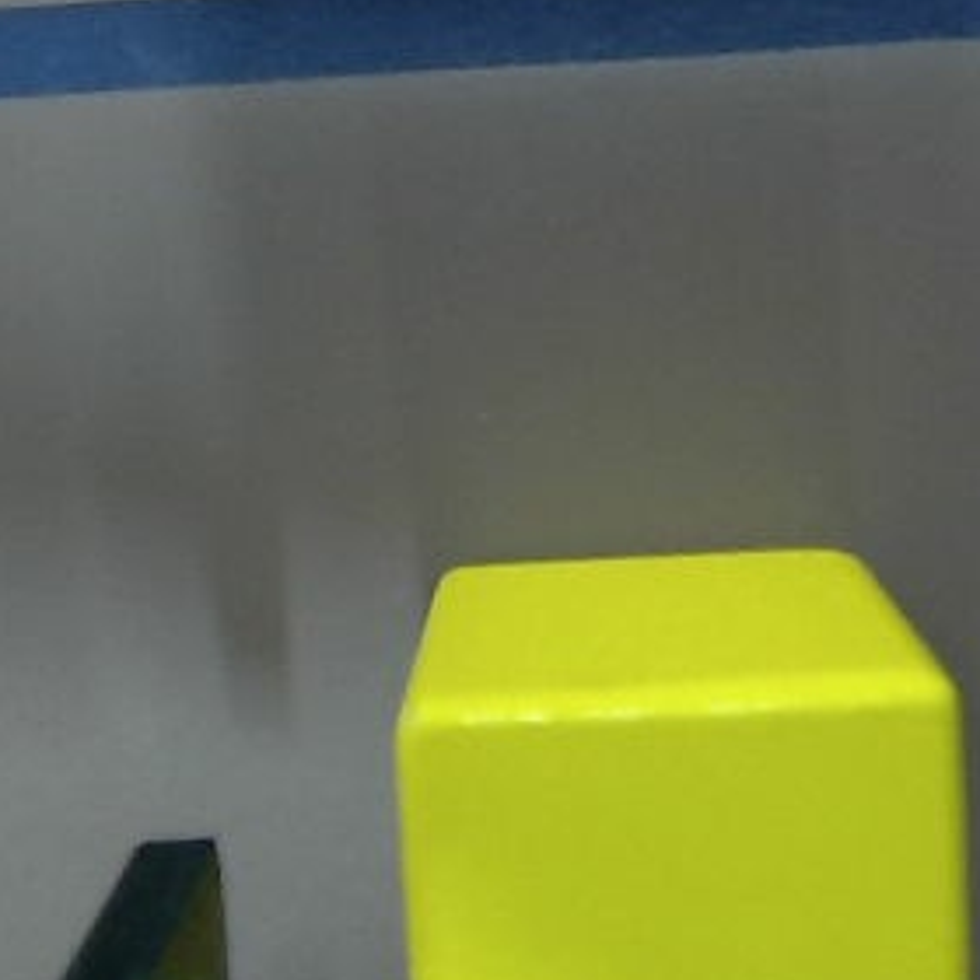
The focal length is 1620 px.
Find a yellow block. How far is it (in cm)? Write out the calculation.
Position in the image: (687, 761)
Edges: (406, 882), (965, 872)
Size in pixels = sqrt((965 - 406)^2 + (882 - 872)^2) = 559 px
Real size ≈ 4.9 cm
Depth = focal length * real size / size in pixels = 1620 * 4.9 / 559 = 14.2 cm
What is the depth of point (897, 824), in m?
0.142
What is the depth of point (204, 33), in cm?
18.1
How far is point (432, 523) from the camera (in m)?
0.188
